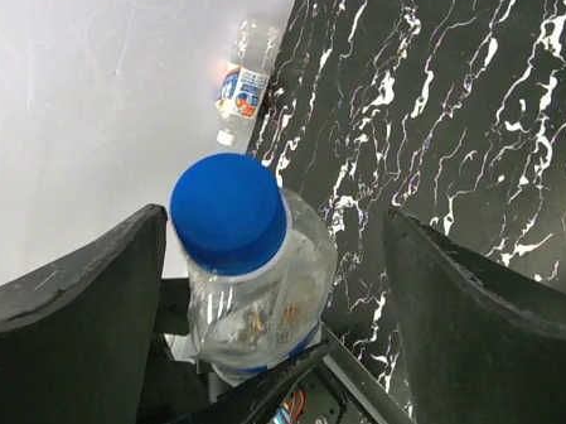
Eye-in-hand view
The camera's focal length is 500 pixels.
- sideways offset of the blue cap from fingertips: 0.012 m to the left
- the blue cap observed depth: 0.126 m
